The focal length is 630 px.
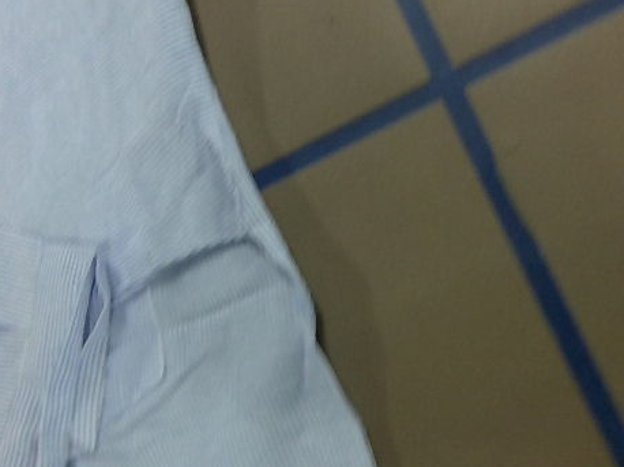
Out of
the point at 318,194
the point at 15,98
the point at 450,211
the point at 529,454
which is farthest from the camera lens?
the point at 15,98

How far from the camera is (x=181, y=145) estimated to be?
28.7 centimetres

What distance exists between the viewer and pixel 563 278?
0.233m

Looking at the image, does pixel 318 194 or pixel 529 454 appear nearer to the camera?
pixel 529 454

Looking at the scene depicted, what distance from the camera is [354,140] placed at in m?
0.271

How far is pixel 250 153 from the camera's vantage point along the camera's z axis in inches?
11.40

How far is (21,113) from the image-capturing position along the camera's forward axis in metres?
0.337

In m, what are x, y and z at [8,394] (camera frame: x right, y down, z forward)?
(-0.144, 0.077, 0.309)

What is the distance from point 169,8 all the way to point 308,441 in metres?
0.201

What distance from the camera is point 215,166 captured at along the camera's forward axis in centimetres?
28.2

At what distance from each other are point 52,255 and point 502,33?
231 millimetres

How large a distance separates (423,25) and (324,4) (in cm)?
4.7

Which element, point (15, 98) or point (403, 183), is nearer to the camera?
point (403, 183)

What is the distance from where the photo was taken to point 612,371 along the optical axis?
0.223 metres

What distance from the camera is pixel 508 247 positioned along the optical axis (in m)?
0.242

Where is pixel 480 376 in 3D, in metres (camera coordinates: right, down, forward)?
(0.065, 0.056, 0.240)

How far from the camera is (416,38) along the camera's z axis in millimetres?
266

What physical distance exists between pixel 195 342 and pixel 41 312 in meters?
0.082

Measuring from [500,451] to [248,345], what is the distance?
11.3 cm

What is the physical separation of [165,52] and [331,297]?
136mm

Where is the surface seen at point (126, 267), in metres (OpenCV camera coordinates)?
(-0.086, 0.016, 0.298)

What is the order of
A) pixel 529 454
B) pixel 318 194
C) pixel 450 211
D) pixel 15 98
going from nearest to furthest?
pixel 529 454, pixel 450 211, pixel 318 194, pixel 15 98
